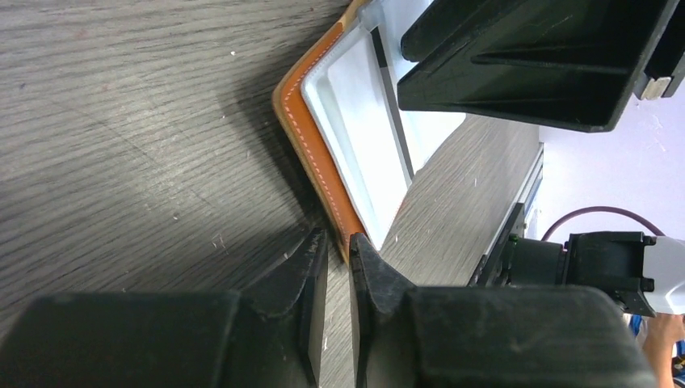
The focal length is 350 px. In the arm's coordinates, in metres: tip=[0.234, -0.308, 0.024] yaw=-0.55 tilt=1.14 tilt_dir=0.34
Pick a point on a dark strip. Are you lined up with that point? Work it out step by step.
Dark strip: pixel (398, 133)
Where the gripper would land if lowered vertically: (335, 237)
Error right in the picture: about 0.047 m
Error up in the picture: about 0.048 m
Picture right, in the arm's axes = (cos(yaw), sin(yaw)) = (cos(-0.55), sin(-0.55)) = (0.853, -0.523)
Picture up, in the arm's axes = (-sin(yaw), cos(yaw)) = (0.523, 0.853)
Move = error right * picture right + error up * picture up = 0.047 * (0.853, -0.523) + 0.048 * (0.523, 0.853) = (0.065, 0.016) m
New position = tip + move = (0.234, -0.308) + (0.065, 0.016) = (0.299, -0.292) m
Length of the move = sqrt(0.065^2 + 0.016^2) = 0.067 m
Lined up (within 0.02 m)? 0.067 >= 0.02, so no
